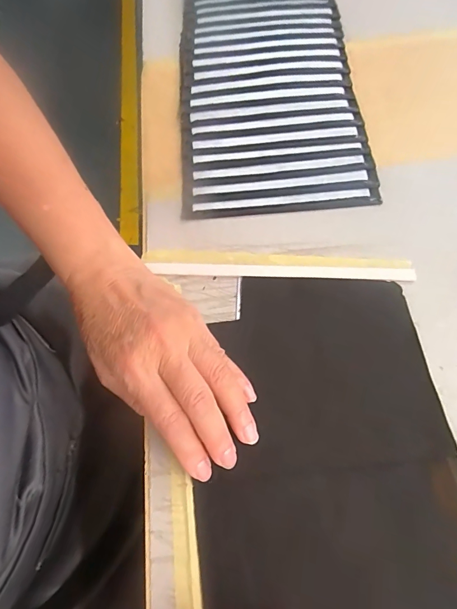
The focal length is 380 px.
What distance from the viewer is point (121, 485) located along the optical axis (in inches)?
14.46

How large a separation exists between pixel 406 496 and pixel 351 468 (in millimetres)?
35

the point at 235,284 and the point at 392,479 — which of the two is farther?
the point at 235,284

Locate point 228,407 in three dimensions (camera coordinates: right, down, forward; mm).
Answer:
(0, 66, 243)

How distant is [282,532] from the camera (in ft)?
0.77

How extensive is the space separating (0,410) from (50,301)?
0.460 feet

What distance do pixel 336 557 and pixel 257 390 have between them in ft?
0.35

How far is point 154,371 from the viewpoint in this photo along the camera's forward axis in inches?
9.21

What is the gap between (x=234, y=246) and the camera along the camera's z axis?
0.32m

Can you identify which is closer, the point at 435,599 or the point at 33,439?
the point at 435,599

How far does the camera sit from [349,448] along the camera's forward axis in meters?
0.24

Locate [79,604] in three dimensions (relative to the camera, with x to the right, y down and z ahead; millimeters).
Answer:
(-121, 244, 308)

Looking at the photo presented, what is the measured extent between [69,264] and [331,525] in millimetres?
238

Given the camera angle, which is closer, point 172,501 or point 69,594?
point 172,501

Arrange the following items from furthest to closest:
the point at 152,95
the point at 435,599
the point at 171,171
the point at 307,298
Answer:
1. the point at 152,95
2. the point at 171,171
3. the point at 307,298
4. the point at 435,599

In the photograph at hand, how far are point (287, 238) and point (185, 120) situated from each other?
165mm

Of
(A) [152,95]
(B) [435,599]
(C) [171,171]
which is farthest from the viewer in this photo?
(A) [152,95]

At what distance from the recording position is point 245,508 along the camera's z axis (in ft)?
0.80

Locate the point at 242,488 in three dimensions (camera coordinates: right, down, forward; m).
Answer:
(0.009, 0.119, 0.246)

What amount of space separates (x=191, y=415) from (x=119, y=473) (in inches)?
7.62

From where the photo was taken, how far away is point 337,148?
35.0 centimetres

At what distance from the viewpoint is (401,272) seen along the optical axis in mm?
299

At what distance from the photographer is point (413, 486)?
0.769ft
